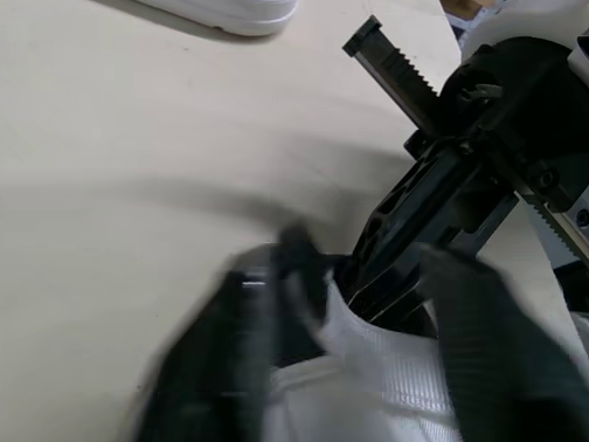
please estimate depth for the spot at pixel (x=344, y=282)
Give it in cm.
approximately 13.4 cm
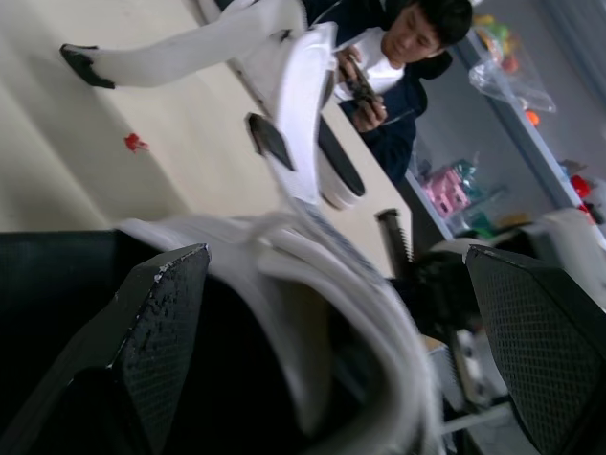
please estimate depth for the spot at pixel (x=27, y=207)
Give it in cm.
approximately 14.2 cm
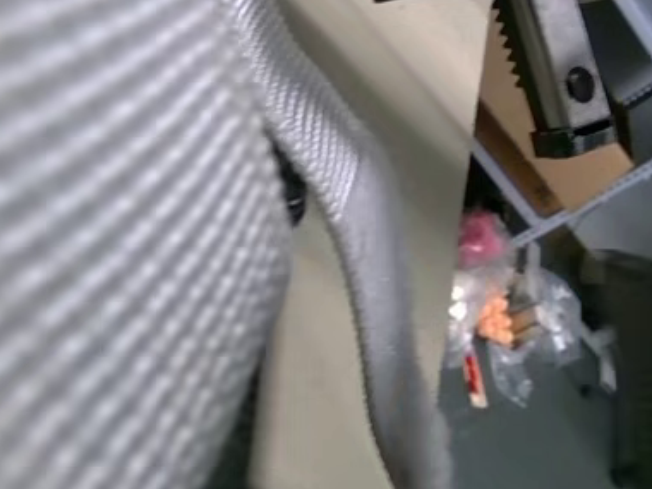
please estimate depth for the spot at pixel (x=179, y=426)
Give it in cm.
approximately 7.6 cm
